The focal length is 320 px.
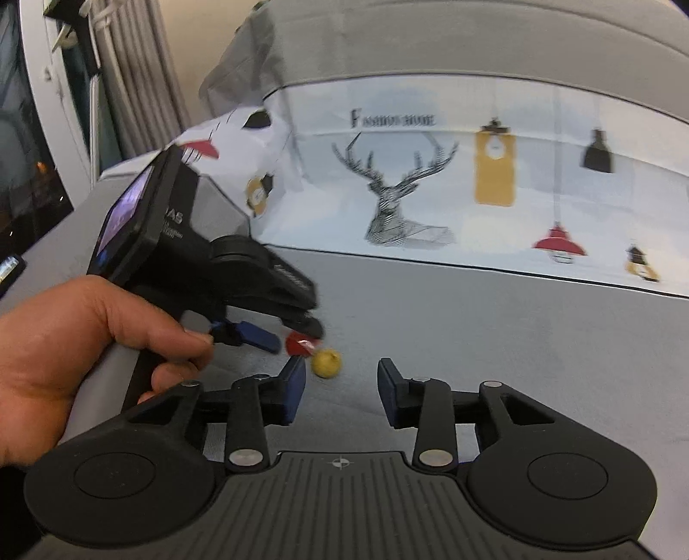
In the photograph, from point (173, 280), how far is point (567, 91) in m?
0.523

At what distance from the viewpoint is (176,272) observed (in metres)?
0.172

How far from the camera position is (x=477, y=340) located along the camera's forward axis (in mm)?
290

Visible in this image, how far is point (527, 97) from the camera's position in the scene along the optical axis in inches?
13.53

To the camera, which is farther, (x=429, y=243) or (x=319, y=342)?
(x=429, y=243)

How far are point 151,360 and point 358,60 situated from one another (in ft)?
1.565

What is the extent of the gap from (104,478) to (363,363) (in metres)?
0.265

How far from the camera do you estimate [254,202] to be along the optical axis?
445 millimetres

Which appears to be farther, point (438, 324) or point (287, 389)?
point (438, 324)

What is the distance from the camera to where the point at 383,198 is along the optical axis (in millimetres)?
472

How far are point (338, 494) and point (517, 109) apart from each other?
495mm

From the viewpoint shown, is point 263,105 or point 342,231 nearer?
point 342,231

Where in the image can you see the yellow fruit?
(326, 363)

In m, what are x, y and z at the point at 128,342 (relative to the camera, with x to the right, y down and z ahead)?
(-0.105, 0.026, 0.132)

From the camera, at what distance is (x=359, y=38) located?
1.252 ft

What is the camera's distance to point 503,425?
0.216 feet

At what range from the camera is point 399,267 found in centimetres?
38.9

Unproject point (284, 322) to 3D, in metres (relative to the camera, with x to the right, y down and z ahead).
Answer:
(-0.047, 0.026, 0.254)

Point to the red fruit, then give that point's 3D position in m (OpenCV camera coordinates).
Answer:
[299, 344], at (-0.041, 0.051, 0.296)
